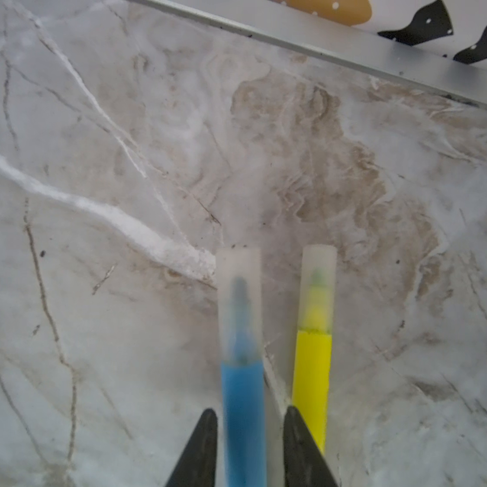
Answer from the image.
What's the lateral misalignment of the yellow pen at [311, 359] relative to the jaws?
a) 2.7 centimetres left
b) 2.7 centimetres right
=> b
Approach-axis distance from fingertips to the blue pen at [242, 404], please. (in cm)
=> 1.4 centimetres.
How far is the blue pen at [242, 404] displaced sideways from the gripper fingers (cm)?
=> 0.2 centimetres left.
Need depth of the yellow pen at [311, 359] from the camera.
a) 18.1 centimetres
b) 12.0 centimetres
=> b
